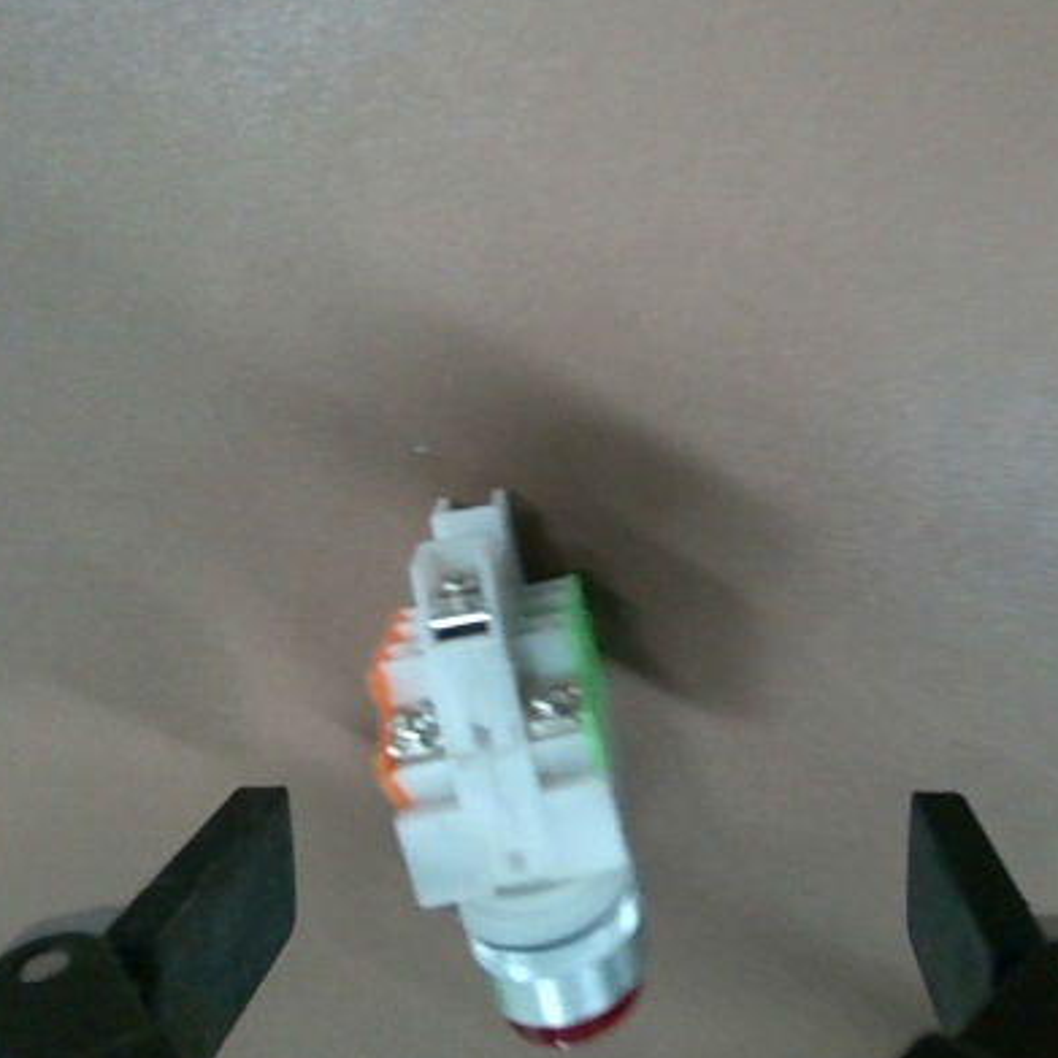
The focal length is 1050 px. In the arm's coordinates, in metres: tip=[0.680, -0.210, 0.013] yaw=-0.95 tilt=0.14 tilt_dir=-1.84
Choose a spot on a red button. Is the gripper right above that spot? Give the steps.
Red button: at (504, 791)
Where the gripper would land: (600, 849)
Error right in the image ≈ -0.013 m
Error up in the image ≈ 0.020 m
Image right, in the arm's axes = (cos(yaw), sin(yaw)) = (cos(-0.95), sin(-0.95)) = (0.582, -0.813)
Image up, in the arm's axes = (-sin(yaw), cos(yaw)) = (0.813, 0.582)
Move = error right · image right + error up · image up = -0.013 · (0.582, -0.813) + 0.020 · (0.813, 0.582) = (0.009, 0.022) m
New position = tip + move = (0.680, -0.210) + (0.009, 0.022) = (0.689, -0.188) m
Distance to move = √(0.009² + 0.022²) = 0.024 m
Lined up (within 0.02 m)? 0.024 ≥ 0.02, so no
